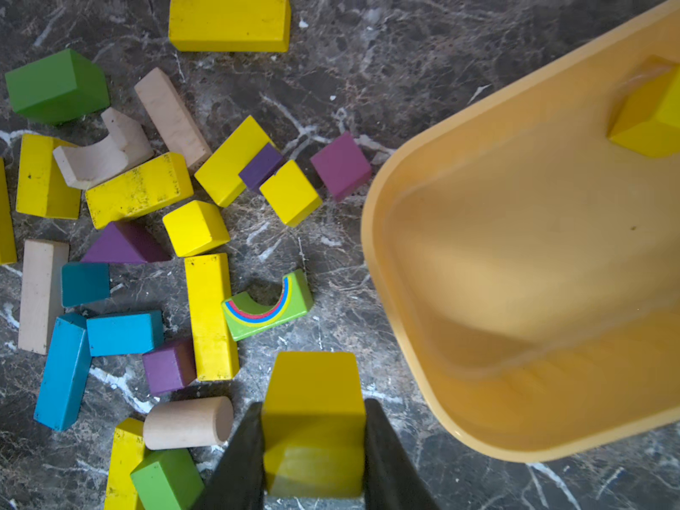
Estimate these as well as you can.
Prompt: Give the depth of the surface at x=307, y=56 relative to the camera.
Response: 21.4 cm.

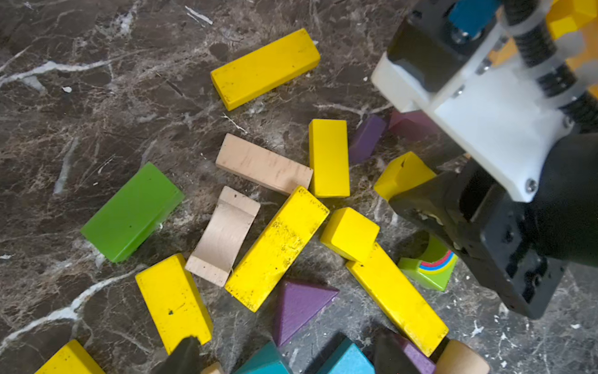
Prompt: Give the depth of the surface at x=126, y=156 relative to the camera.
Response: 23.1 cm.

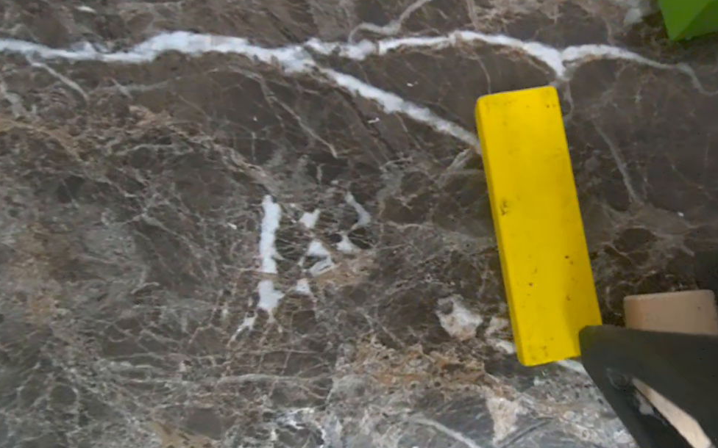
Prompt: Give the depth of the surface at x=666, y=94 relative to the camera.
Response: 17.5 cm.

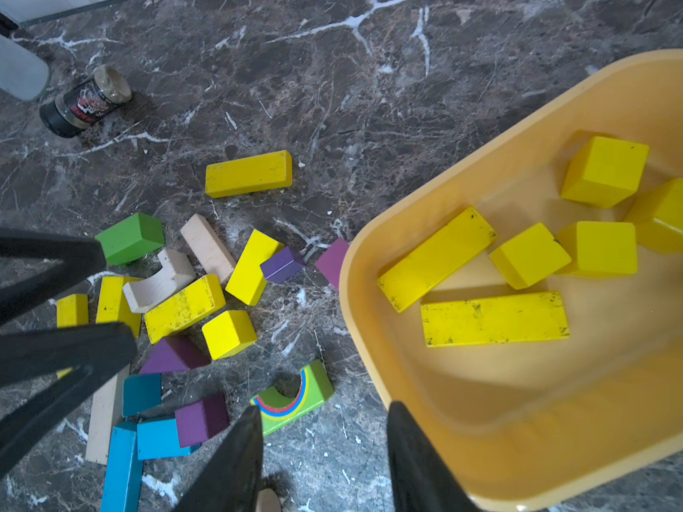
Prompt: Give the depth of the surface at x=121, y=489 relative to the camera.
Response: 25.4 cm.

